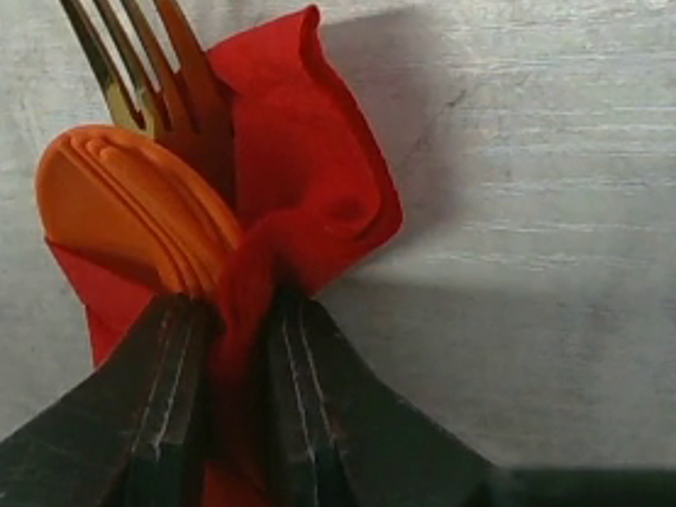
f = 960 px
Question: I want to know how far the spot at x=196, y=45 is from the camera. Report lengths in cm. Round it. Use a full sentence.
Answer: The camera sees the spot at x=196, y=45 at a depth of 14 centimetres.

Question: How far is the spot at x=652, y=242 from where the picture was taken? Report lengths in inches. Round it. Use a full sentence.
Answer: Measured from the camera, the spot at x=652, y=242 is 5 inches away.

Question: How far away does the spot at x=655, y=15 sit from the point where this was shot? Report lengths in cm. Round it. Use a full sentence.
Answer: The spot at x=655, y=15 lies at roughly 12 centimetres from the camera.

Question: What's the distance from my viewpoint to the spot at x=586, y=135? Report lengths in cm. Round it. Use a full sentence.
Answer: Looking through the camera, the spot at x=586, y=135 is about 13 centimetres away.

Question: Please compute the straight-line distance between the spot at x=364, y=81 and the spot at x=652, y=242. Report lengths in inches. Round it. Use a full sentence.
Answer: The Euclidean distance from the spot at x=364, y=81 to the spot at x=652, y=242 measures 2 inches.

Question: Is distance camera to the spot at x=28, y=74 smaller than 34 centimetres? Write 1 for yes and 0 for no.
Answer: 1

